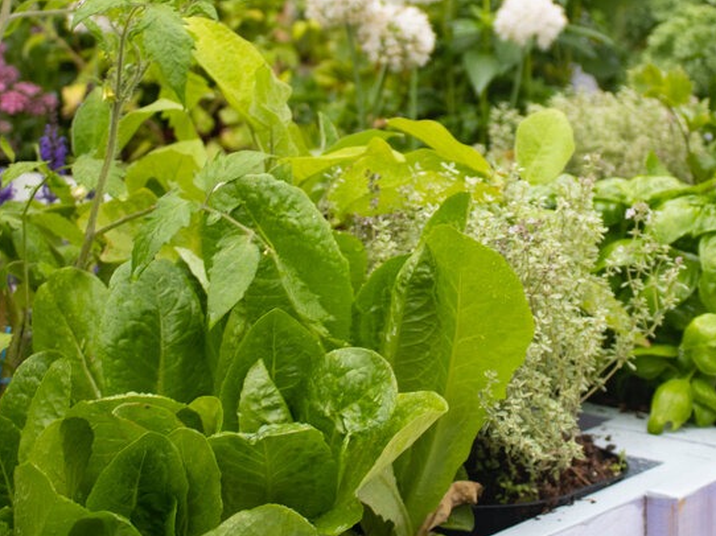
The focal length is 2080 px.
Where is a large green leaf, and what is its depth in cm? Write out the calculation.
Location: (451, 350)
Endpoints: (419, 524), (469, 239)
Size in pixels = √((469 − 419)² + (524 − 239)²) = 289 px
Actual size ≈ 22.8 cm
Distance = focal length × actual size ÷ size in pixels = 2080 × 22.8 ÷ 289 = 164.1 cm
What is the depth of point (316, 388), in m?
1.58
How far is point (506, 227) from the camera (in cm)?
173.7
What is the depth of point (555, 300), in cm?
171.2
